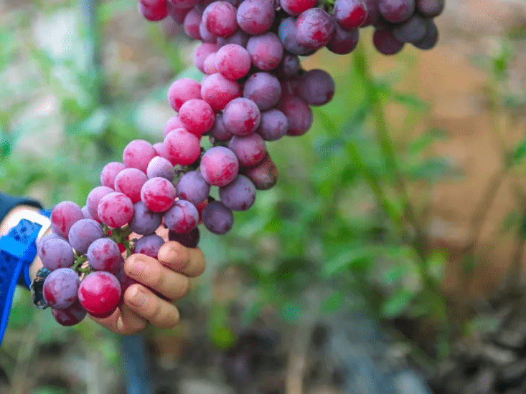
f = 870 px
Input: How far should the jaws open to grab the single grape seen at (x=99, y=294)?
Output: 22 mm
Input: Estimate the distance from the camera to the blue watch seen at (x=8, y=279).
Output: 483 mm
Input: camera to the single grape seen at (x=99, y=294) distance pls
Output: 414 mm
